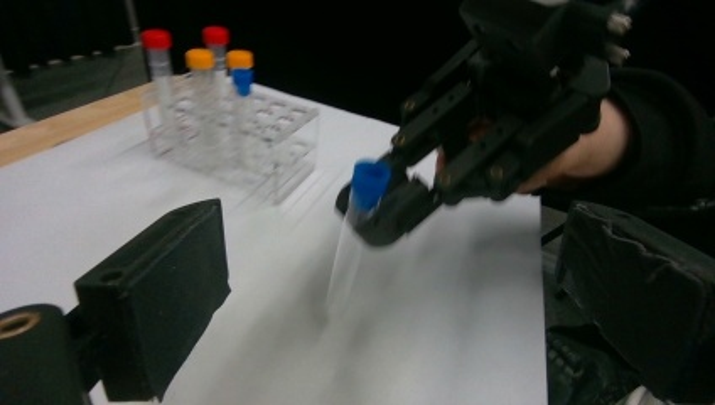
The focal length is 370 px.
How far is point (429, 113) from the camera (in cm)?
19.8
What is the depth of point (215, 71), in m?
0.366
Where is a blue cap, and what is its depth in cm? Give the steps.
Pixel: (371, 172)
Opposite edges: (370, 161), (370, 208)
Size in the image = 208 - 161 = 47 px
Actual size: about 2.2 cm
Distance from the camera = focal length * actual size / size in the image = 370 * 2.2 / 47 = 17.3 cm
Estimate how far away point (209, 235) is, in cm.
8.4
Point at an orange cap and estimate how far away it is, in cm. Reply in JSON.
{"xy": [199, 56], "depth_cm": 31.2}
